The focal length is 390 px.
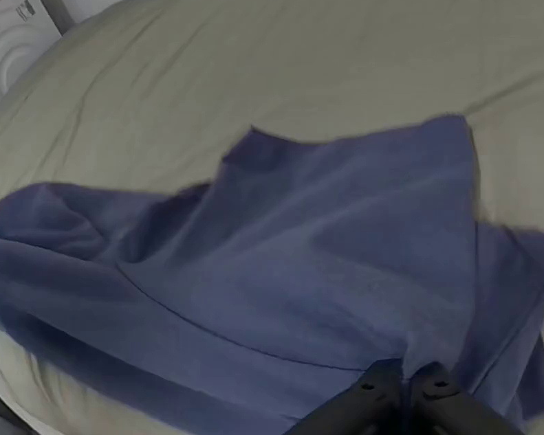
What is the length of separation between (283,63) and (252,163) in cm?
16.2

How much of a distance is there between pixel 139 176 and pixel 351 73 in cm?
22.4

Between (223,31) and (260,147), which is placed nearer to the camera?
(260,147)

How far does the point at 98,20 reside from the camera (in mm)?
1214

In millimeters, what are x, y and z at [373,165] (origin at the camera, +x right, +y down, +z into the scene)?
(62, -32, 237)

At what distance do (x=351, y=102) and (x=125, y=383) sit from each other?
263 millimetres

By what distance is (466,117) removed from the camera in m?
0.245

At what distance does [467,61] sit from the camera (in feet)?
0.920

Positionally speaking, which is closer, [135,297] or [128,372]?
[128,372]

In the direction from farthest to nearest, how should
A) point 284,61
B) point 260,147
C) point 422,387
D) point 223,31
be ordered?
point 223,31
point 284,61
point 260,147
point 422,387

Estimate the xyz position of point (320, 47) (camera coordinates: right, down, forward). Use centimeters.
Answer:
(4.3, -17.9, 38.8)

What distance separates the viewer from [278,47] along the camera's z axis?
42.4 cm

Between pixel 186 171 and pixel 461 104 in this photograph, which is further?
pixel 186 171

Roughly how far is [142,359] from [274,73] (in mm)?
294

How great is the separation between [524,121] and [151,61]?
1.801ft

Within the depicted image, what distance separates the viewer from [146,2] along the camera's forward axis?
3.318 ft

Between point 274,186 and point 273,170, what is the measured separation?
18 millimetres

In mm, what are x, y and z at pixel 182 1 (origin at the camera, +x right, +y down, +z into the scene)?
(-233, -468, 800)

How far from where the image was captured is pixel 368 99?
300 millimetres

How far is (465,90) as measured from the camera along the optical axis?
260 mm

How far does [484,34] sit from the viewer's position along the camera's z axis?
293 mm

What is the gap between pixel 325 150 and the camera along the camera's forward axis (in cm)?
27.3

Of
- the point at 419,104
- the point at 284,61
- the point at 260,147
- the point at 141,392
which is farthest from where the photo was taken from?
the point at 284,61
